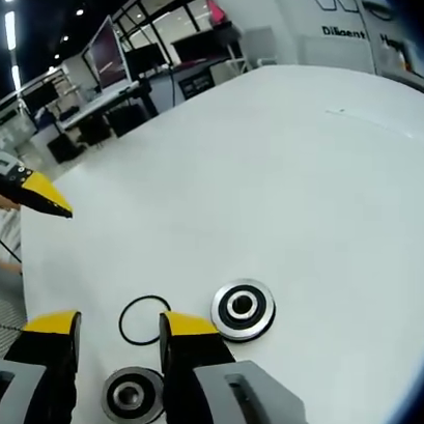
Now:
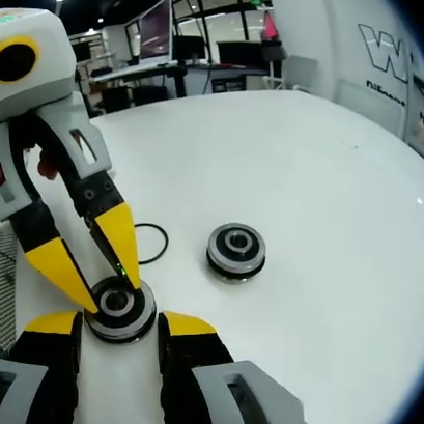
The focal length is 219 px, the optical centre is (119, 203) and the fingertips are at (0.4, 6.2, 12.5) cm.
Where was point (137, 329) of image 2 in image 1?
[150, 418]
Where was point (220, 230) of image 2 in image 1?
[220, 296]
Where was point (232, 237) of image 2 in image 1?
[235, 302]
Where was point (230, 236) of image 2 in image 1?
[232, 301]
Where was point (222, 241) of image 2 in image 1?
[225, 310]
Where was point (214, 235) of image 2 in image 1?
[215, 305]
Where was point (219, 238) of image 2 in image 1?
[221, 308]
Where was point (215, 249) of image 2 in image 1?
[219, 322]
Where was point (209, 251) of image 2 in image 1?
[215, 322]
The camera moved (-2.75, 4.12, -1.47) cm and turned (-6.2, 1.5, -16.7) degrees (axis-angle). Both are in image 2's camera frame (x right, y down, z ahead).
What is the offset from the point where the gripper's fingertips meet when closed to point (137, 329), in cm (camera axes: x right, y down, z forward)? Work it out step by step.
Match in image 1: (150, 418)
Lens distortion: too large to triangulate
Depth by eye ≈ 10.3 cm
Right of the camera ≈ 0.9 cm
Down from the camera ≈ 6.7 cm
Offset = (right, down, depth) − fingertips = (0.9, 6.7, 10.3) − (0.4, 6.2, 12.5) = (0.5, 0.5, -2.2) cm
Between the fingers? yes
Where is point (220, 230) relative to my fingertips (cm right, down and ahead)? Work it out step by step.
Match in image 1: (220, 296)
Lens distortion: too large to triangulate
Depth by eye ≈ 14.3 cm
Right of the camera ≈ 7.1 cm
Down from the camera ≈ 1.9 cm
Offset = (right, down, depth) − fingertips = (7.1, 1.9, 14.3) − (0.4, 6.2, 12.5) = (6.7, -4.3, 1.8) cm
Between the fingers? no
